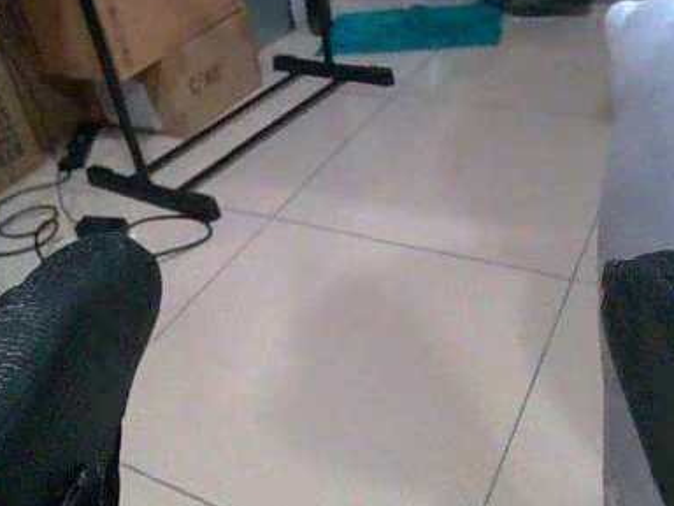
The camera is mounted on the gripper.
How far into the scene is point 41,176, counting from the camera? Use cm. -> 153.8 cm
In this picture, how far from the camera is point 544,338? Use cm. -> 98.7 cm
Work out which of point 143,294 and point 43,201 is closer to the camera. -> point 143,294
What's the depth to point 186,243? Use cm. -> 127.6 cm
